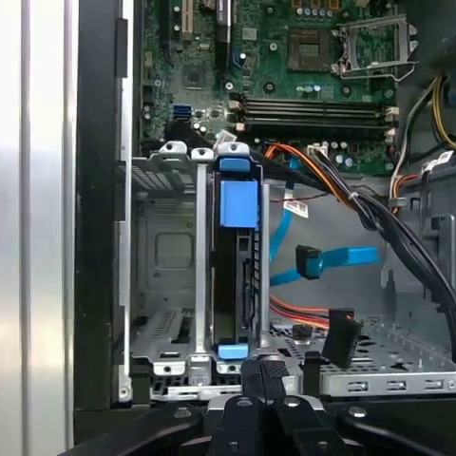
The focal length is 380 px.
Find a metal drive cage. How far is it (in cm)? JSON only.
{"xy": [164, 257], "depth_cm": 36.2}
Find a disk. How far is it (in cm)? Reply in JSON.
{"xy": [237, 275], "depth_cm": 21.7}
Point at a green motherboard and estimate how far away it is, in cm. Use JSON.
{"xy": [296, 66], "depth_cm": 35.9}
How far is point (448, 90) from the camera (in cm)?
38.1
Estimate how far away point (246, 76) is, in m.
0.357
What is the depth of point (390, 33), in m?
0.360
